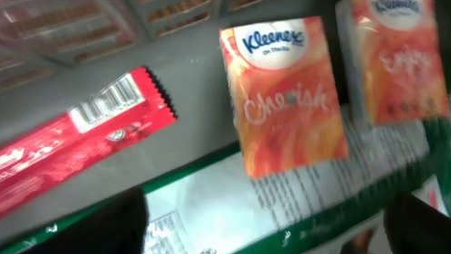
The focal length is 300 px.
(1) how far till the fingertips are even with the red-and-white packet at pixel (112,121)
(in m) Roughly is fine. Leave out the unit.
Solution: 0.05
(2) you're the gripper. is the barcode less than 0.2m from your fingertips? (yes/no)
Solution: Yes
(3) Find the left/right offset of the red-and-white packet relative to the tips of the gripper. (in m) Roughly is fine.
Solution: 0.07 to the left
